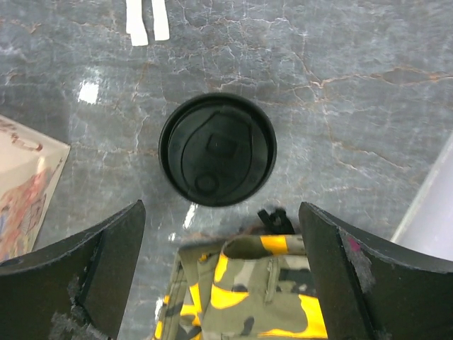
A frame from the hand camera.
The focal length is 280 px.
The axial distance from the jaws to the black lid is 5.9 cm.
